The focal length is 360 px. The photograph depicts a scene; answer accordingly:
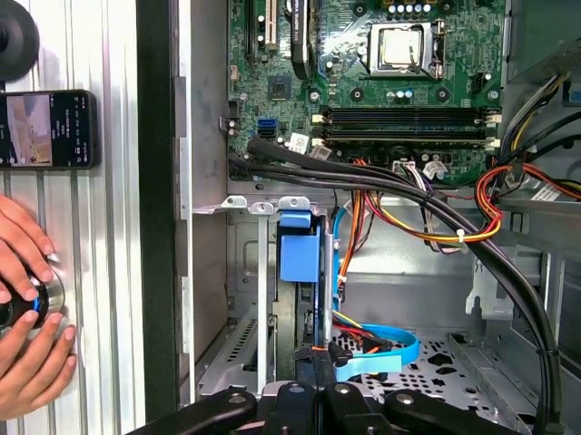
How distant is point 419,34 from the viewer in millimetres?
311

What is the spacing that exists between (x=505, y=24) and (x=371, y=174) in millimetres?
195

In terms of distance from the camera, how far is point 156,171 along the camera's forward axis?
188 mm

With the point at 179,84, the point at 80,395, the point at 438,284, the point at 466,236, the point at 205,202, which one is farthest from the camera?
the point at 80,395

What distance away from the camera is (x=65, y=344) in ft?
1.254

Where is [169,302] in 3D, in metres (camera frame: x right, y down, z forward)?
(-0.066, 0.044, 0.194)

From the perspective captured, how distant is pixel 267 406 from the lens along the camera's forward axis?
10.6 centimetres

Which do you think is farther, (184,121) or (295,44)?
(295,44)

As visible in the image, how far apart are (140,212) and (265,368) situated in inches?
4.53

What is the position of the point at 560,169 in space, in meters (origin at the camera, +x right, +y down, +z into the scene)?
(0.245, -0.047, 0.323)

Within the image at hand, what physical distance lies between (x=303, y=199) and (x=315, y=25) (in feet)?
0.538

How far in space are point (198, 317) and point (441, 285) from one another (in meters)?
0.231

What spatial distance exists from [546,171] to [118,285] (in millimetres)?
440

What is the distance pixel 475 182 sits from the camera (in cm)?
32.0

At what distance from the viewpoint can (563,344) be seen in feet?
0.937

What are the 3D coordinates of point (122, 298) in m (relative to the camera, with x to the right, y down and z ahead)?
(-0.183, 0.083, 0.387)

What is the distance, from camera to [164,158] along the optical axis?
0.187 metres

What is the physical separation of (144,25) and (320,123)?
173mm

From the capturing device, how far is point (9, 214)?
1.206 feet

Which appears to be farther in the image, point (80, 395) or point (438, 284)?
point (80, 395)

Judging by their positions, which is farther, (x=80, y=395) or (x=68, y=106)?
(x=80, y=395)

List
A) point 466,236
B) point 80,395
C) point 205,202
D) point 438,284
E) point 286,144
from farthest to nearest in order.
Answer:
point 80,395
point 438,284
point 286,144
point 205,202
point 466,236

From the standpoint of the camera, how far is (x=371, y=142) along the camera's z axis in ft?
0.994
